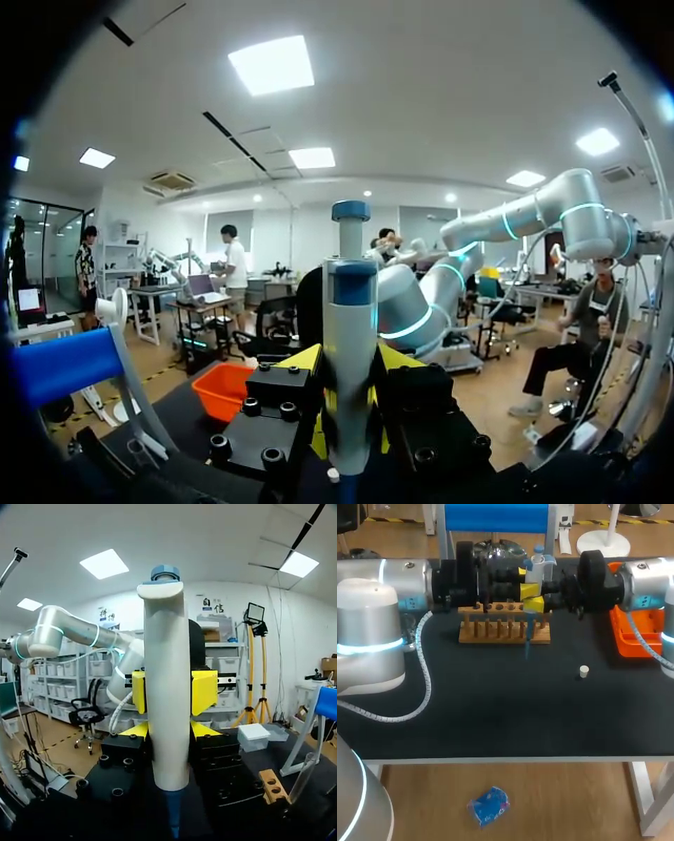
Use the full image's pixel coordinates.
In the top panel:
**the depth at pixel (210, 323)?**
The depth is 241cm.

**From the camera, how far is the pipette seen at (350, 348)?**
It's about 9cm away.

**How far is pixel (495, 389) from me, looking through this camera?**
Looks like 144cm.

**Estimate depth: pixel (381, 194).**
It's 443cm away.

